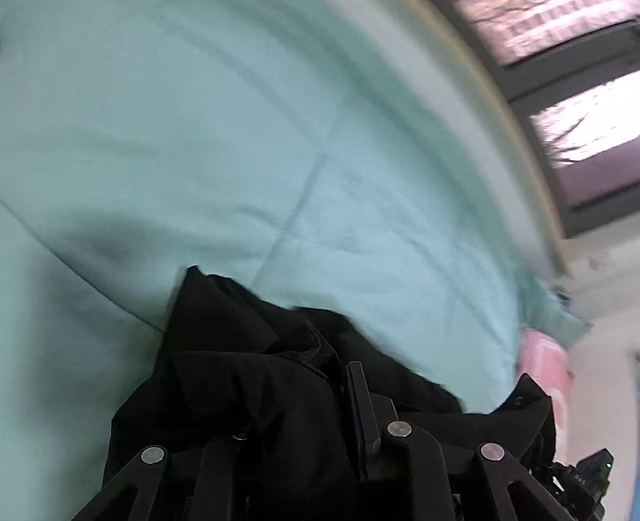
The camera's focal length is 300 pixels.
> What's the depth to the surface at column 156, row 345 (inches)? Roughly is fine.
8in
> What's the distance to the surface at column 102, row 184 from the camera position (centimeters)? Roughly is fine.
20cm
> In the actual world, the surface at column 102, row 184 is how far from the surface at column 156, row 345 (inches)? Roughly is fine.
6in
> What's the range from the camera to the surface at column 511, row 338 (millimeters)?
757mm
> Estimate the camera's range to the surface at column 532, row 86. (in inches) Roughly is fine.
22in
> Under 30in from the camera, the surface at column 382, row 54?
Yes
